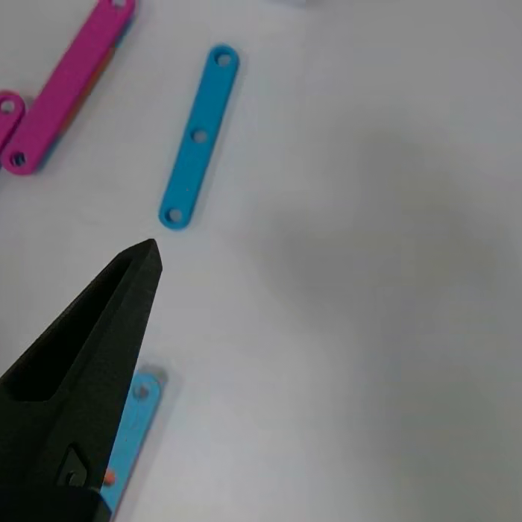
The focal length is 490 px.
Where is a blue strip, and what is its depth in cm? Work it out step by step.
Position in the image: (201, 133)
Edge pixels: (171, 228), (228, 46)
Apparent span = √((228 - 171)² + (228 - 46)²) = 191 px
Real span ≈ 11.8 cm
Distance from the camera = focal length · real span / apparent span = 490 · 11.8 / 191 = 30.3 cm
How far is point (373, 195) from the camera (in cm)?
30.1
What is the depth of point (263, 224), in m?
0.30
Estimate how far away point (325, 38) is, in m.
0.31
